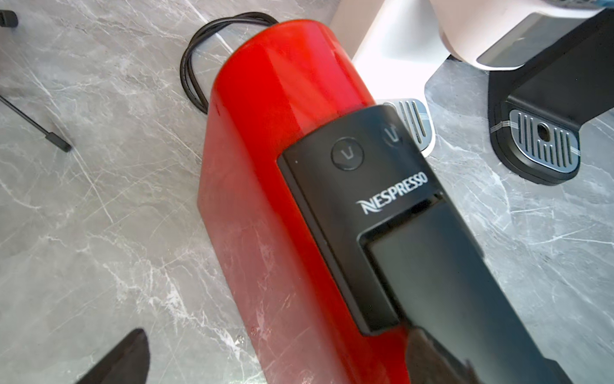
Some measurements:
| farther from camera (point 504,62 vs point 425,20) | point 425,20 |
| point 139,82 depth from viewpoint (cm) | 31 |
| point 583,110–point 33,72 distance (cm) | 67 |
